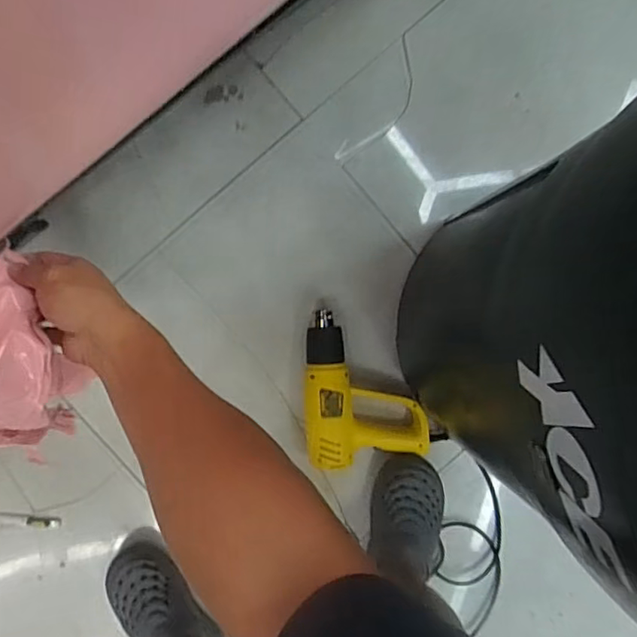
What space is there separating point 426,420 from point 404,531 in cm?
17.4

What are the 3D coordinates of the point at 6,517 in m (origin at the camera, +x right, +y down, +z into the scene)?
(-0.502, 0.320, 0.888)

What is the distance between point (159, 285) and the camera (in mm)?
902

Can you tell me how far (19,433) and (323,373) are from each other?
46.1cm

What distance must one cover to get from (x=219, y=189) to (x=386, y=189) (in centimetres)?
27.3

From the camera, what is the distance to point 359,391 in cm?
93.9

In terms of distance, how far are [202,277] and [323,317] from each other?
208 millimetres

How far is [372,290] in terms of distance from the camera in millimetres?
931

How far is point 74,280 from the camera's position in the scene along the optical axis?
0.433 meters

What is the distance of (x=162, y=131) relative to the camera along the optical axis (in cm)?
89.0

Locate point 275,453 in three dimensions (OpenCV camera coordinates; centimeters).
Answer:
(-2.7, 8.5, 35.6)

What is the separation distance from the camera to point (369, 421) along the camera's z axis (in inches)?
36.83

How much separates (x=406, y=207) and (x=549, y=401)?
615 mm

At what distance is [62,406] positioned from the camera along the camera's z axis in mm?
741

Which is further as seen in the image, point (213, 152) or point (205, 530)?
point (213, 152)

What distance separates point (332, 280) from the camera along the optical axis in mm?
937

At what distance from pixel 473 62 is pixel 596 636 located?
93.2 centimetres

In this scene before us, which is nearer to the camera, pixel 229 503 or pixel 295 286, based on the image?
pixel 229 503

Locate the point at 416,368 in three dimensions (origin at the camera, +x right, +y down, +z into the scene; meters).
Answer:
(0.147, 0.075, 0.866)

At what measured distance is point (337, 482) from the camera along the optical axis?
94.2 centimetres

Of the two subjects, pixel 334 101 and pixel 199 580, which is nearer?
pixel 199 580
